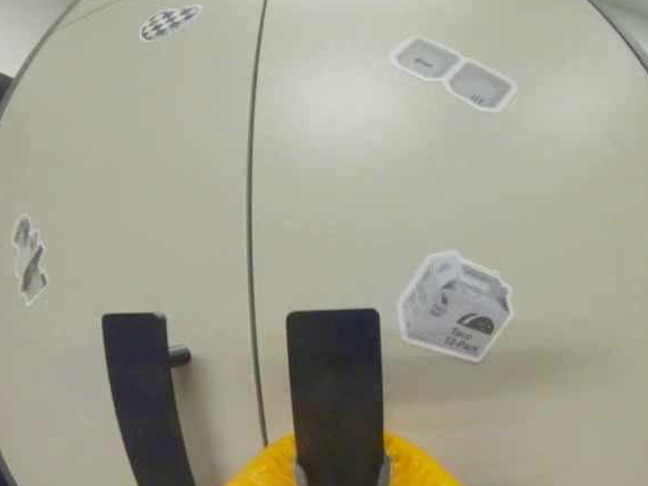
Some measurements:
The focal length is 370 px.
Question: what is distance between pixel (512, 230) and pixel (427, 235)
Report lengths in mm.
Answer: Straight line: 41 mm.

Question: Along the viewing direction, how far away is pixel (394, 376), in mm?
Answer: The depth is 142 mm.

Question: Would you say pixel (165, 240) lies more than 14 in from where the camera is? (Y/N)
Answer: N.

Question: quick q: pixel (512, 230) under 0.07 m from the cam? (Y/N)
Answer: N.

